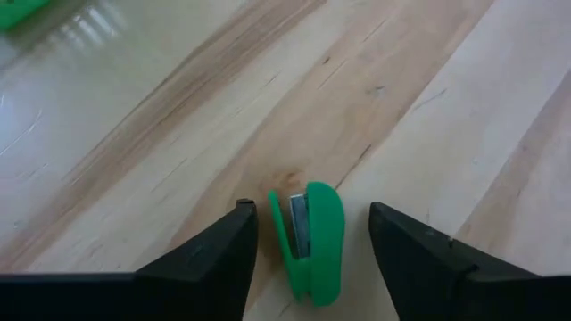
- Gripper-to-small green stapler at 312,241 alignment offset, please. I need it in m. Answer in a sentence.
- In the wrist camera view, aligning the jaws with the small green stapler at 312,241 takes a move of 0.001 meters left and 0.005 meters down.
